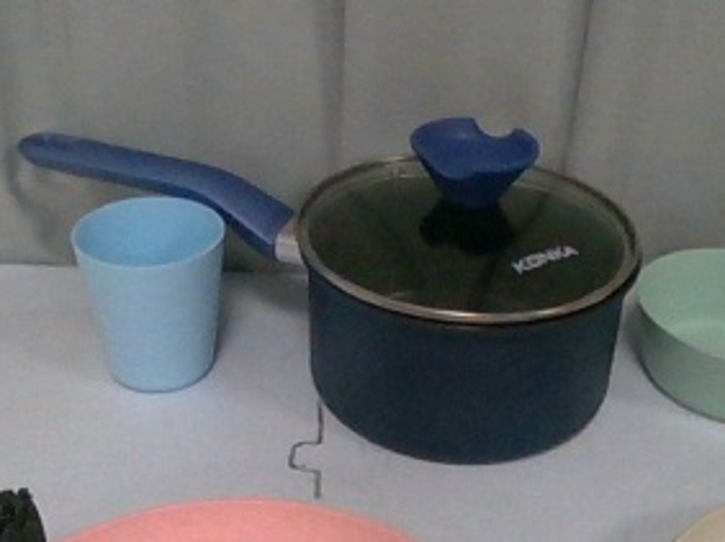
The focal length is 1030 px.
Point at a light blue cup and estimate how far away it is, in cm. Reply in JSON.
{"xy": [168, 276], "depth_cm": 50.1}
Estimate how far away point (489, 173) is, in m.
0.477
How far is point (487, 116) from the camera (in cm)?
56.3
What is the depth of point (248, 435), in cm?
52.2
